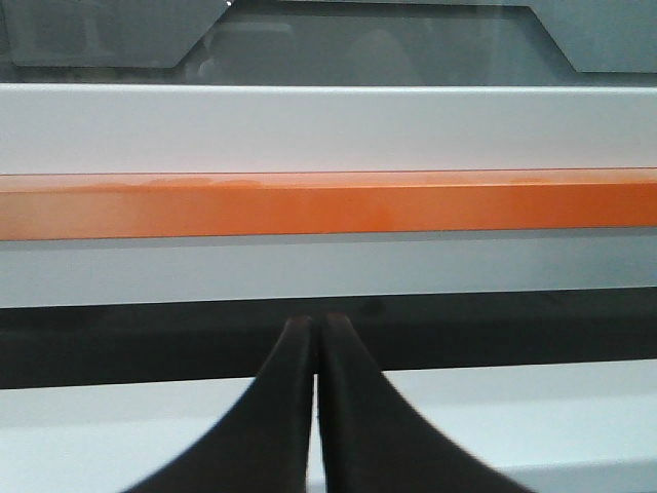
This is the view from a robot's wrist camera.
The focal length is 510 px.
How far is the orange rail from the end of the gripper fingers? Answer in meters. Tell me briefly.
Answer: Straight-line range from the fingertips to the orange rail: 0.098 meters.
